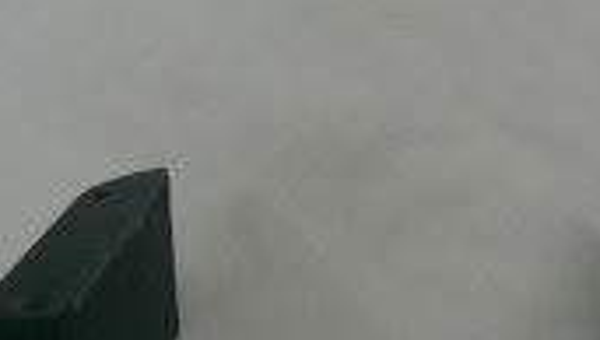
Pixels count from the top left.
Q1. Depth to the point at (110, 194), please.
A) 0.15 m
B) 0.09 m
A1. B

Q2. is the point at (26, 299) further away than 0.1 m from cam
A) Yes
B) No
A2. B

Q3. I need to know: is the point at (556, 26) over 0.064 m from the camera?
A) Yes
B) No
A3. A

Q4. Work out how far the point at (61, 15) is from the camera's viewpoint.
A) 0.09 m
B) 0.14 m
C) 0.06 m
A4. B

Q5. Say the depth of the point at (54, 148).
A) 0.12 m
B) 0.08 m
A5. A

Q6. Let me check the distance from the point at (556, 26) to the point at (26, 299).
A) 0.01 m
B) 0.10 m
C) 0.05 m
D) 0.03 m
A6. B

Q7. distance the point at (254, 159) and the point at (552, 229)
A) 0.03 m
B) 0.07 m
C) 0.10 m
D) 0.05 m
A7. D

